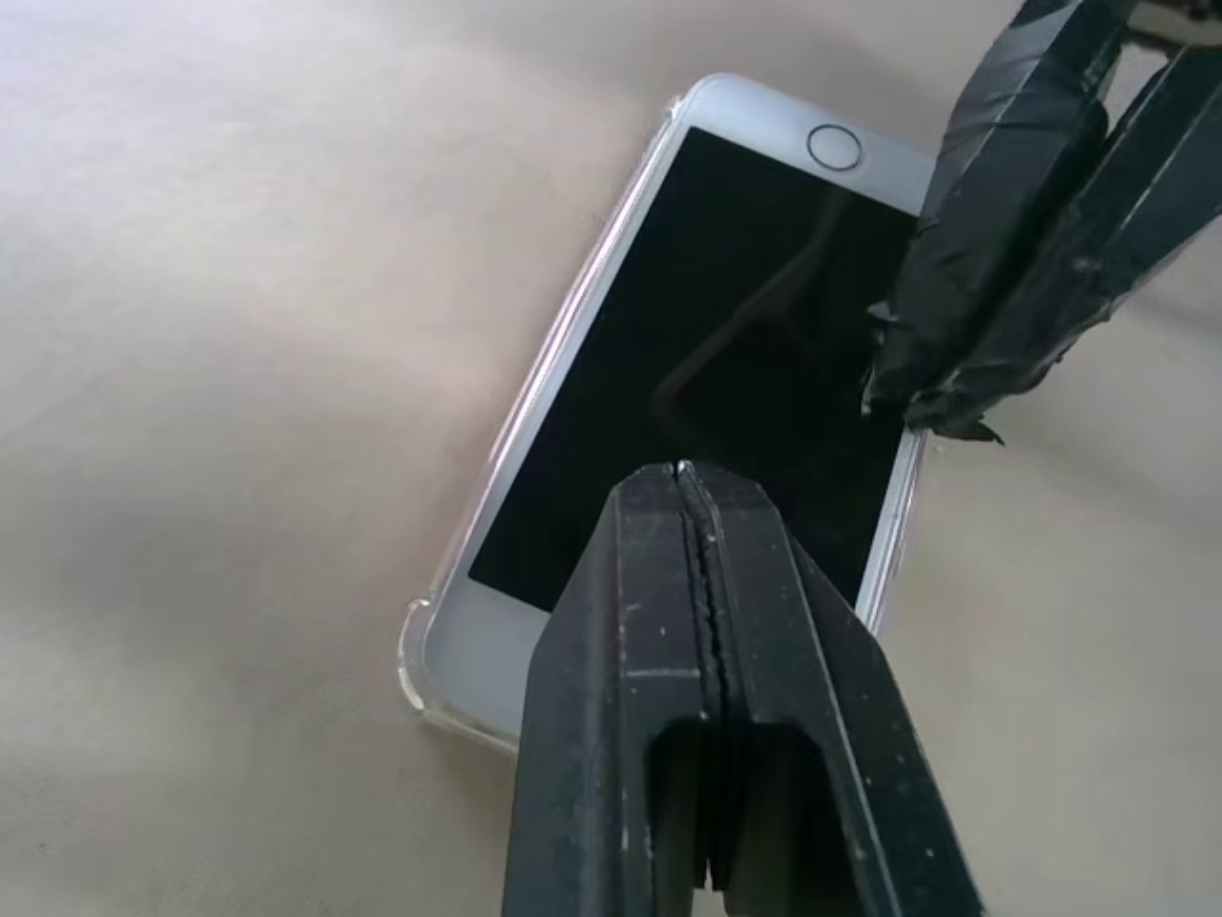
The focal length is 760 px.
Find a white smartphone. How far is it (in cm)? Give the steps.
Location: (711, 335)
Edge pixels: (535, 364), (899, 550)
Size in pixels = √((899 - 535)² + (550 - 364)²) = 409 px
True size ≈ 6.1 cm
Depth = focal length × true size / size in pixels = 760 × 6.1 / 409 = 11.3 cm
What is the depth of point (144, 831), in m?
0.091
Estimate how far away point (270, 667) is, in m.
0.100
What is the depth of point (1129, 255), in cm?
9.1
